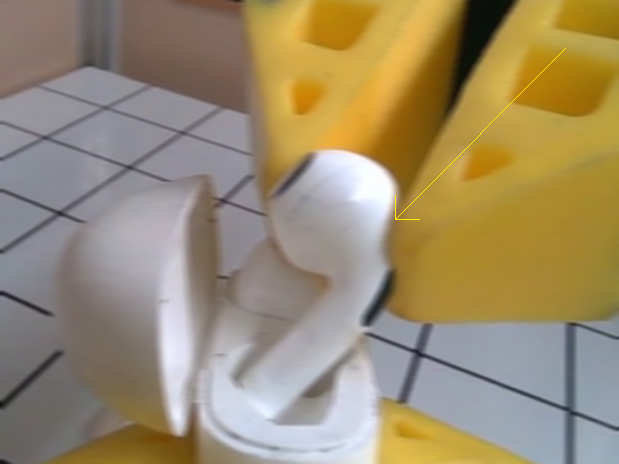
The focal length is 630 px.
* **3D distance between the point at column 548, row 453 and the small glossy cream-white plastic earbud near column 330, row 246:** 14.3 inches.
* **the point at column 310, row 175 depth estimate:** 2.8 inches.
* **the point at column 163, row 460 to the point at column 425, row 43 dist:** 2.7 inches.
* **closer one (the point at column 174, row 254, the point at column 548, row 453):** The point at column 174, row 254.
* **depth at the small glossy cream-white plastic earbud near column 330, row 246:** 2.7 inches.
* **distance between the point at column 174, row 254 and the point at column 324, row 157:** 0.8 inches.
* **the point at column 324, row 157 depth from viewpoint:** 2.8 inches.
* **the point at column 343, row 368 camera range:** 2.9 inches.
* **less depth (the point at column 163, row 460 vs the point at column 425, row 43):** The point at column 163, row 460.
